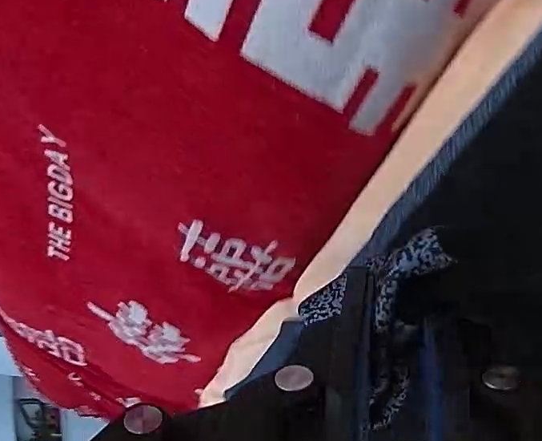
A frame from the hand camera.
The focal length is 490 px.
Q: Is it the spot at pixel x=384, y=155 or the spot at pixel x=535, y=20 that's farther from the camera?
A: the spot at pixel x=384, y=155
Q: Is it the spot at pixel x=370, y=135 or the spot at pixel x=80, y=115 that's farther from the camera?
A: the spot at pixel x=80, y=115
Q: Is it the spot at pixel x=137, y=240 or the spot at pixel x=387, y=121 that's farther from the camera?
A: the spot at pixel x=137, y=240
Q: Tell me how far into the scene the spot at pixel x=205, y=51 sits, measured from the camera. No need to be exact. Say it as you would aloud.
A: thirty-five centimetres
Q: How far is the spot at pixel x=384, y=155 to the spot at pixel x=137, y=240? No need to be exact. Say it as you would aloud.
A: thirty-five centimetres
